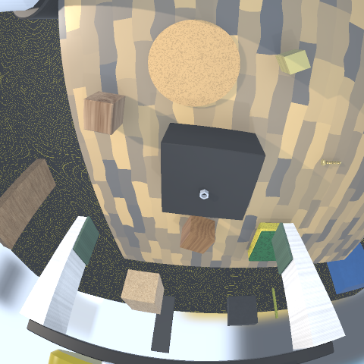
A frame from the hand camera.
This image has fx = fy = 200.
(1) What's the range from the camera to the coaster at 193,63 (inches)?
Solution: 7.3 inches
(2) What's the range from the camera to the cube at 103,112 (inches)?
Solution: 7.8 inches
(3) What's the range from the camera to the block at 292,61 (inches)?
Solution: 5.8 inches
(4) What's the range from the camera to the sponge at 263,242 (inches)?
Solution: 12.9 inches
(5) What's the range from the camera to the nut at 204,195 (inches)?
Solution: 8.9 inches
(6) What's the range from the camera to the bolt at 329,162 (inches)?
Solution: 9.1 inches
